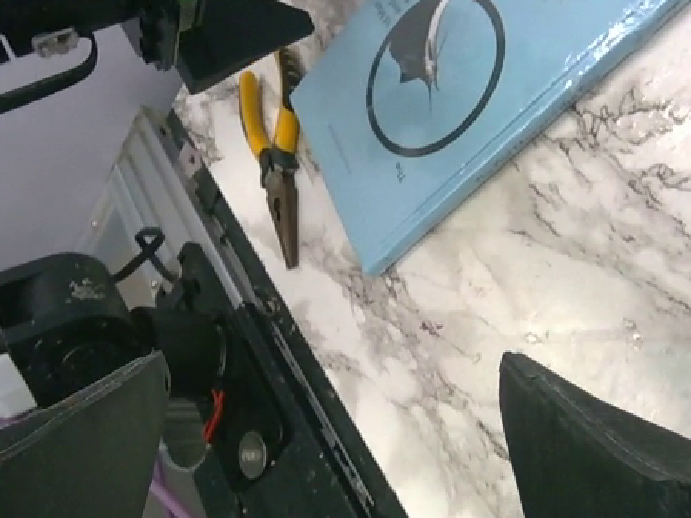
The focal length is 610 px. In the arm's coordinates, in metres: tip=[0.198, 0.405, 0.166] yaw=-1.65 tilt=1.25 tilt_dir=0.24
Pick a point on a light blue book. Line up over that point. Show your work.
Light blue book: pixel (500, 16)
Where the gripper would land: (590, 396)
Gap right in the picture ≈ -0.012 m
Gap up in the picture ≈ 0.182 m
Picture right, in the arm's axes = (cos(yaw), sin(yaw)) = (cos(-1.65), sin(-1.65)) = (-0.079, -0.997)
Picture up, in the arm's axes = (-sin(yaw), cos(yaw)) = (0.997, -0.079)
Move = gap right × picture right + gap up × picture up = -0.012 × (-0.079, -0.997) + 0.182 × (0.997, -0.079) = (0.182, -0.002) m
Target = tip + move = (0.198, 0.405) + (0.182, -0.002) = (0.380, 0.403) m
Distance to move = √(0.182² + (-0.002)²) = 0.182 m
Lined up before the move (within 0.02 m)? 0.182 ≥ 0.02, so no
